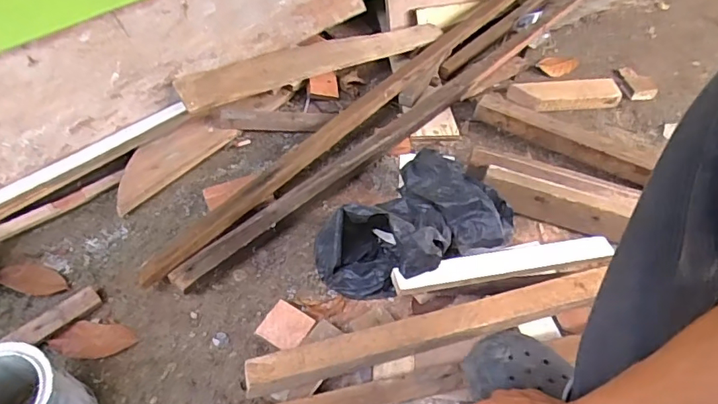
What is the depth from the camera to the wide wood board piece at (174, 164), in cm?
83.2
